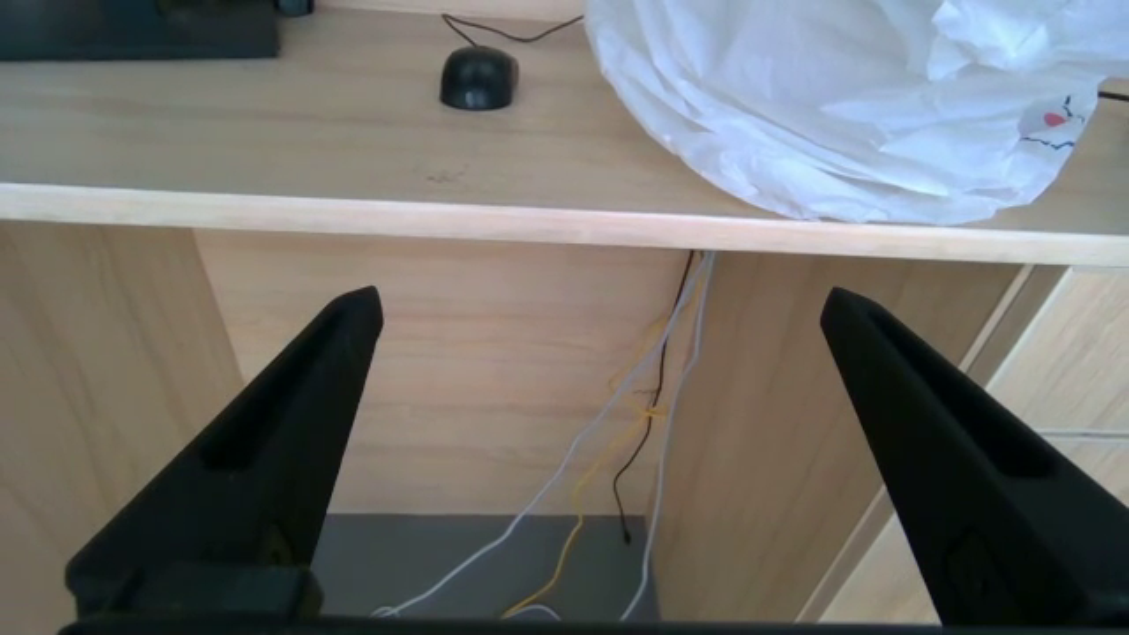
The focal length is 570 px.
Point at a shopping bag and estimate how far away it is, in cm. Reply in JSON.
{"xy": [867, 89], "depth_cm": 23.3}
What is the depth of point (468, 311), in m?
0.833
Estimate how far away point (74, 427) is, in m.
0.573
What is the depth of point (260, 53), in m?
0.457
